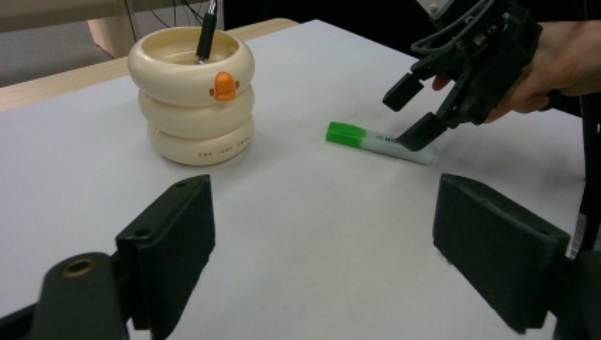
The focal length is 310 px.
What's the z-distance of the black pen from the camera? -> 258 mm
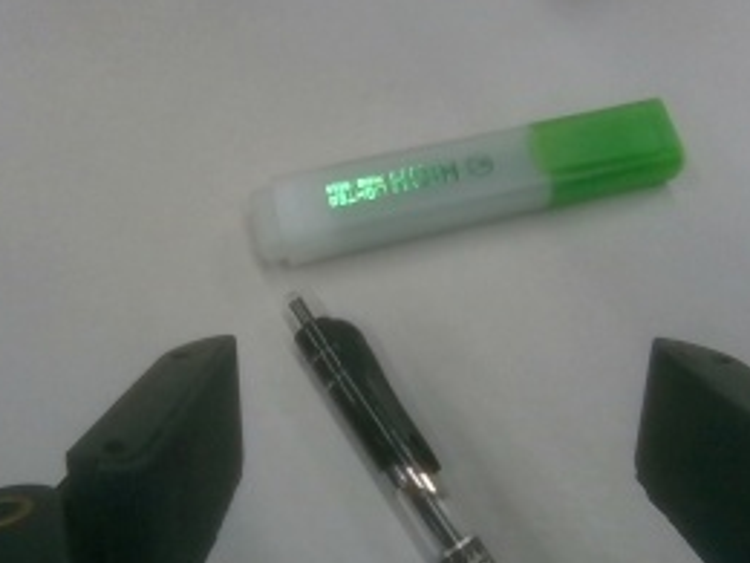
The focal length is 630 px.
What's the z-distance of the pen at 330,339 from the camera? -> 164 mm
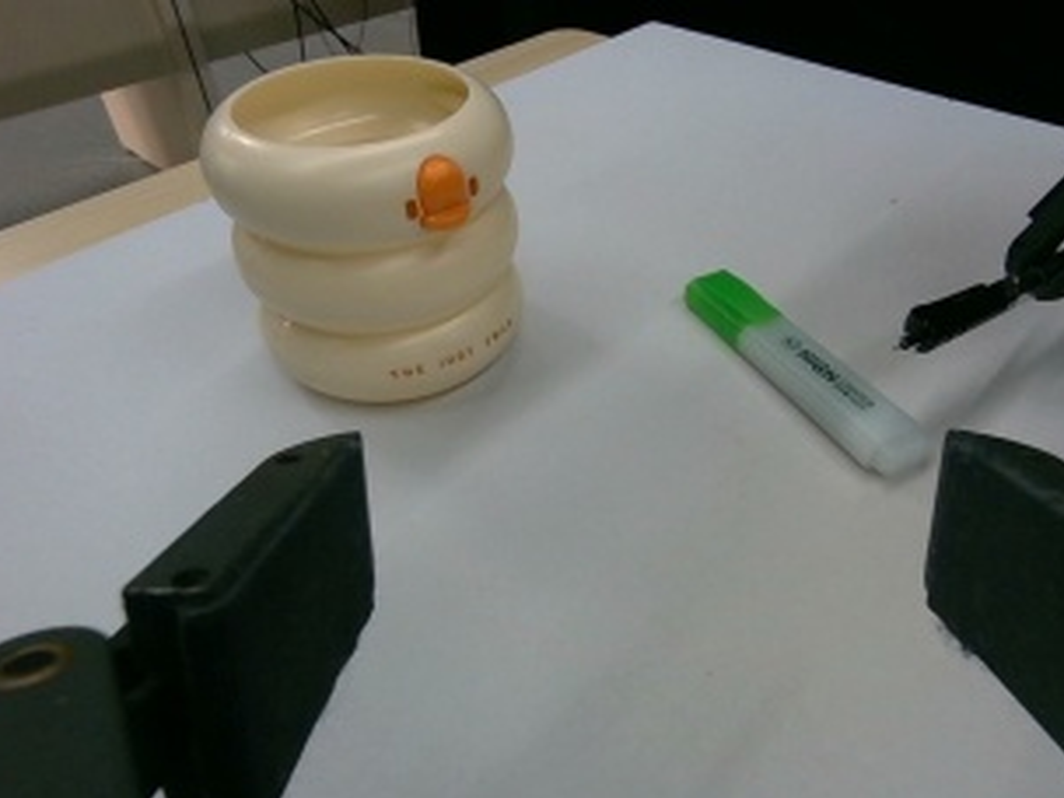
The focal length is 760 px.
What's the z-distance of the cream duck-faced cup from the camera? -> 223 mm
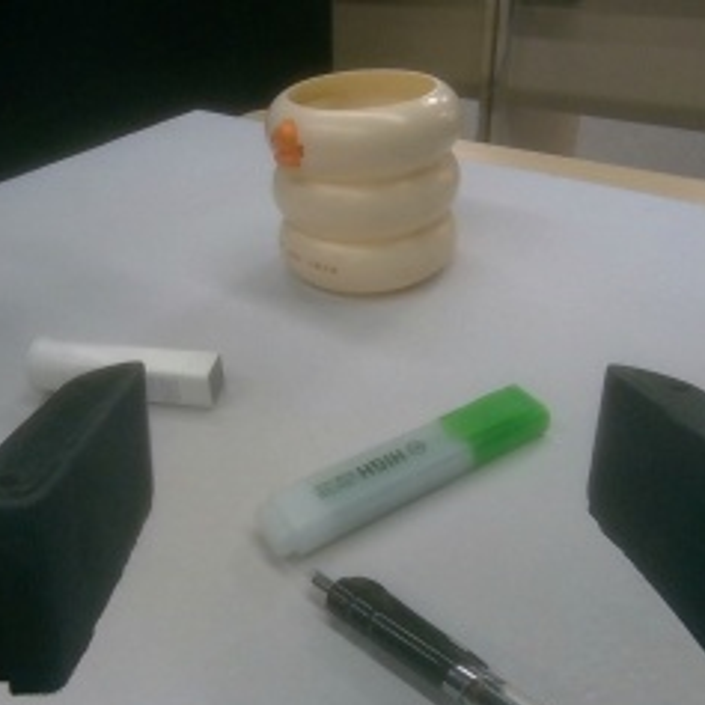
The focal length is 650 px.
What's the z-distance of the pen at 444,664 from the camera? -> 180 mm
